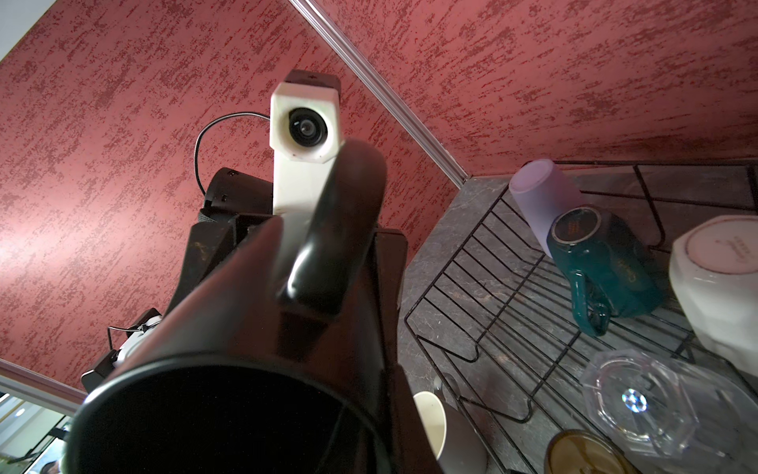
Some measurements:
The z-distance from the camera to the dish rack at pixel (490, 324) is 17in.
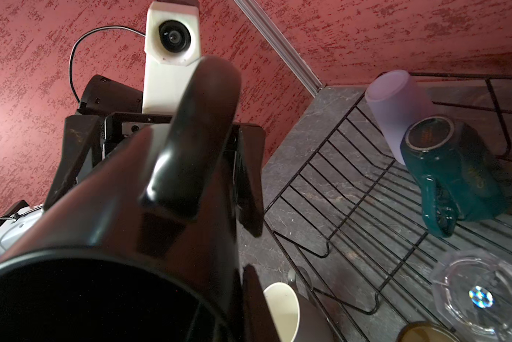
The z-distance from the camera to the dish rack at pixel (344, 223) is 18in.
